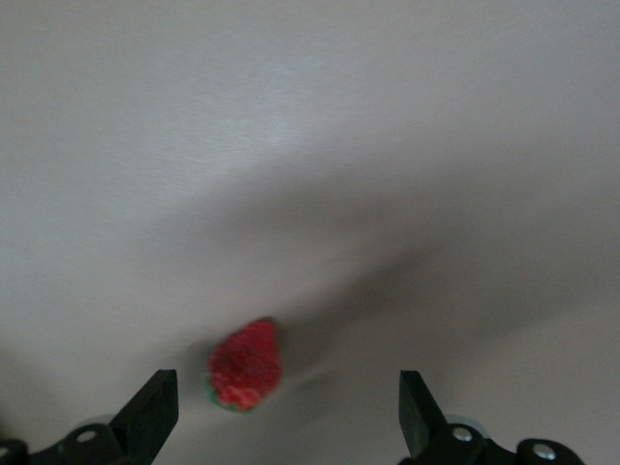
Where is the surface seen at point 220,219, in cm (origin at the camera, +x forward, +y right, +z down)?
(16.8, -4.1, -0.8)

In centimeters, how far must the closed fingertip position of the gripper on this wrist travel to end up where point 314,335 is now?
2.3

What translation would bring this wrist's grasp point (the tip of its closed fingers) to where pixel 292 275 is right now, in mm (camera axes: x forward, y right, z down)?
(8, 1, -44)

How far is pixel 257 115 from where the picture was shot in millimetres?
161

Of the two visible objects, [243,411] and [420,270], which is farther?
[420,270]

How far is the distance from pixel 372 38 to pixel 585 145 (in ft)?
0.348

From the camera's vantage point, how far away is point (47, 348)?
0.176m

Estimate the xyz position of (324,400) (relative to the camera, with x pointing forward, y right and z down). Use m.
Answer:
(0.183, 0.005, 0.080)

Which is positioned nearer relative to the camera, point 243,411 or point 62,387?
point 243,411

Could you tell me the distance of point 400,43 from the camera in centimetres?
15.7

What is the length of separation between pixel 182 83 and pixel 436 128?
11.1 cm

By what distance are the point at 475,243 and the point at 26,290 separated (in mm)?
208

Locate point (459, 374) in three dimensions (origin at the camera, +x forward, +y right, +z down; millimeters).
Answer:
(182, 72, 67)

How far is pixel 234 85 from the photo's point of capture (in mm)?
159

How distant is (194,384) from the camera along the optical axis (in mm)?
180

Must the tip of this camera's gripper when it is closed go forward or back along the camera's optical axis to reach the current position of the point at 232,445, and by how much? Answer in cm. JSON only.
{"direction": "forward", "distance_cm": 2.2}

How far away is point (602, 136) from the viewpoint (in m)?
0.165

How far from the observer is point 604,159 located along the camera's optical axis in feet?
0.548

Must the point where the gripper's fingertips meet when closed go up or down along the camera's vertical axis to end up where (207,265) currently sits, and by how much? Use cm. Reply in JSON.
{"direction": "up", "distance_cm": 4.9}

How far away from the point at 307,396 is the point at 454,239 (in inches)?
4.04

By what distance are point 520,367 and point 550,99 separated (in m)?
0.126

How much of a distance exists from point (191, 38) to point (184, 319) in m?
0.123

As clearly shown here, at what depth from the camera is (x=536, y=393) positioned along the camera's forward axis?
0.606 feet

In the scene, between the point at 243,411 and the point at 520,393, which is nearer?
the point at 243,411

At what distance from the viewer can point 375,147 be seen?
0.538 ft
